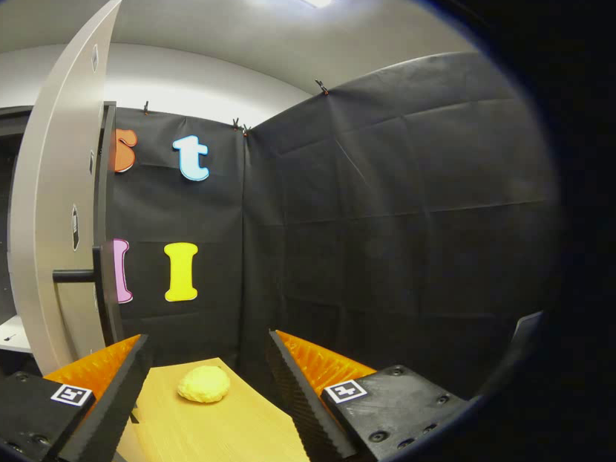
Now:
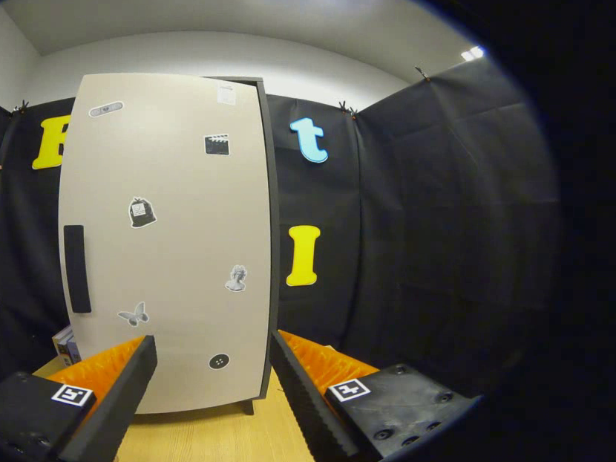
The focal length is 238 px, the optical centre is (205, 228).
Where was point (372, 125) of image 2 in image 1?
[261, 141]
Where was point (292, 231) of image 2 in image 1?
[168, 248]
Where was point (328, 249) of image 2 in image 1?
[208, 265]
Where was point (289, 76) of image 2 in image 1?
[190, 92]
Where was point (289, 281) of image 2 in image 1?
[168, 297]
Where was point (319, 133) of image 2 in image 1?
[203, 151]
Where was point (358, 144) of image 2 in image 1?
[245, 161]
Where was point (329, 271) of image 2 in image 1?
[210, 286]
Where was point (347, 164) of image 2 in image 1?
[231, 181]
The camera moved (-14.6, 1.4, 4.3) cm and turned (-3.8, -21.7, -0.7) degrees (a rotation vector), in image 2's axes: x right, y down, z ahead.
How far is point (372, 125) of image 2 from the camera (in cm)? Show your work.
In image 1: (261, 141)
Lens distortion: too large to triangulate
Depth by eye: about 85.9 cm
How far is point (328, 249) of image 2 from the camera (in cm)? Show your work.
In image 1: (208, 265)
Lens distortion: too large to triangulate
Depth by eye: about 96.8 cm
